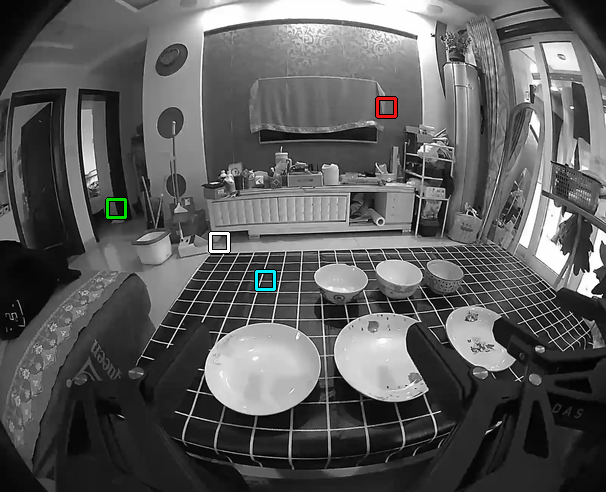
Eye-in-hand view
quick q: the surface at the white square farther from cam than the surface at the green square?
no

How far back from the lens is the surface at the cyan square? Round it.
23 inches, roughly.

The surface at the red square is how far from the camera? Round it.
Its depth is about 68 inches.

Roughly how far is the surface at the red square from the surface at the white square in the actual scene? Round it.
My estimate is 76 inches.

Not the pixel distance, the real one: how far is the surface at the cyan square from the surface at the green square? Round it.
I'd say 149 inches.

